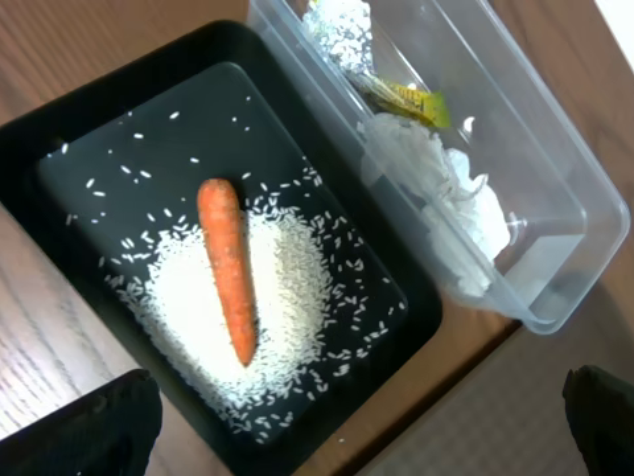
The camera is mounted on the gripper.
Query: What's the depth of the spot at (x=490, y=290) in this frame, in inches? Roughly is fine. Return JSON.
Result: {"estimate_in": 12}
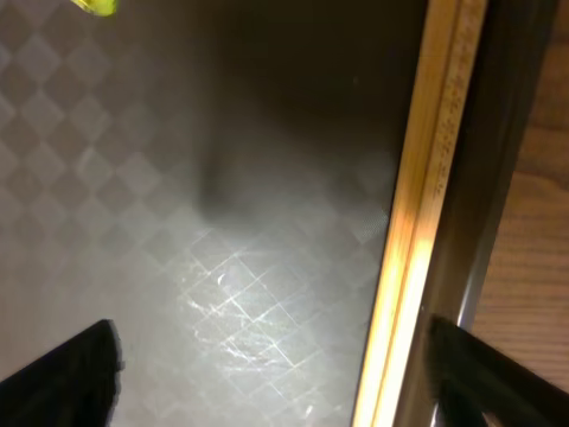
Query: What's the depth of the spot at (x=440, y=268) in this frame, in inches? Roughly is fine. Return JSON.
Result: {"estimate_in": 5}
